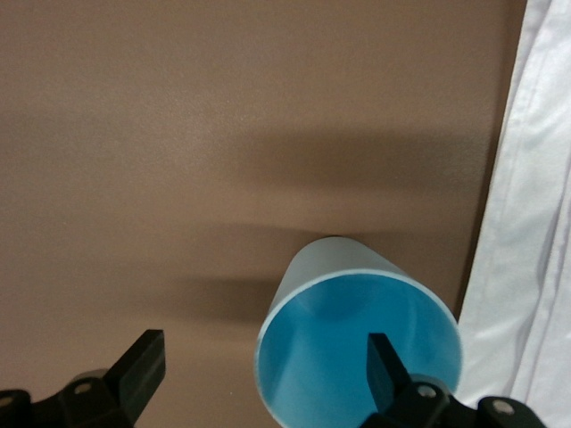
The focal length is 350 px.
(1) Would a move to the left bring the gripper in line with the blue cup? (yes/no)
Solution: no
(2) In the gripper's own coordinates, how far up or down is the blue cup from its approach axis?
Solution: up by 13 mm
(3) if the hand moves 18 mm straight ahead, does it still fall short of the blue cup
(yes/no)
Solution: yes
